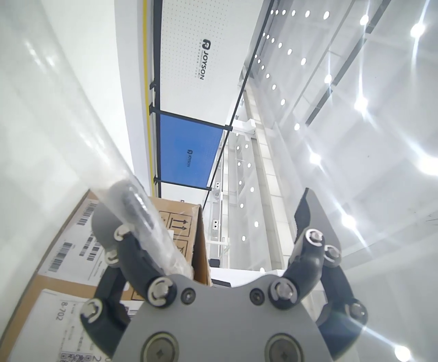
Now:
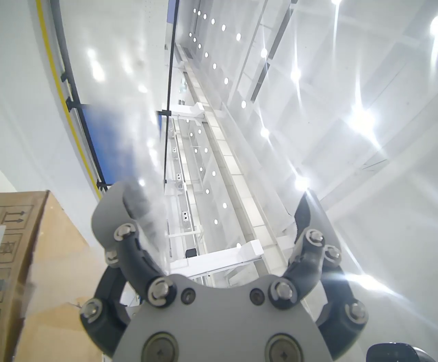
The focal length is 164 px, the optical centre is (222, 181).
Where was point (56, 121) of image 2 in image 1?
[138, 121]
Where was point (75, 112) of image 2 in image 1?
[154, 116]
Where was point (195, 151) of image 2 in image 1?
[239, 164]
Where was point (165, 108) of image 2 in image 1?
[228, 123]
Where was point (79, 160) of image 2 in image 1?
[145, 156]
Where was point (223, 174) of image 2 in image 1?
[262, 192]
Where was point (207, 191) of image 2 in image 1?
[241, 205]
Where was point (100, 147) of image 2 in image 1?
[163, 148]
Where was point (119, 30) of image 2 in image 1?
[205, 52]
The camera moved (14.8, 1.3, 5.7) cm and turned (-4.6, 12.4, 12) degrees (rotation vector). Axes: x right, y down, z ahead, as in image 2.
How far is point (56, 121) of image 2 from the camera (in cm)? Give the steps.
Match in image 1: (138, 121)
Lens distortion: too large to triangulate
Estimated depth ≈ 156.4 cm
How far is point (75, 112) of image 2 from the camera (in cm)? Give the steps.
Match in image 1: (154, 116)
Lens distortion: too large to triangulate
Estimated depth ≈ 195.8 cm
